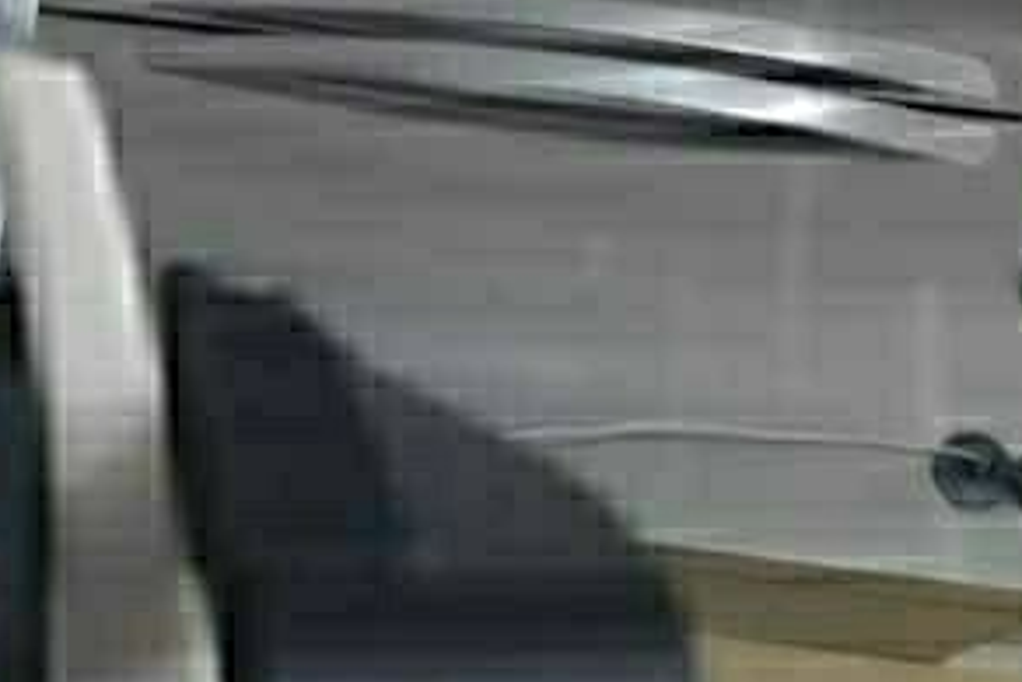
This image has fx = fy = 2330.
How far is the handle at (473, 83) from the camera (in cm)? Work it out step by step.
Real span ≈ 74.6 cm
Edges: (149, 54), (992, 130)
Span in the image = √((992 - 149)² + (130 - 54)²) = 846 px
Distance = focal length · real span / span in the image = 2330 · 74.6 / 846 = 205.5 cm
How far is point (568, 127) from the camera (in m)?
2.052
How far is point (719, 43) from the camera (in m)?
2.039
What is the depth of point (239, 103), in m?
2.054
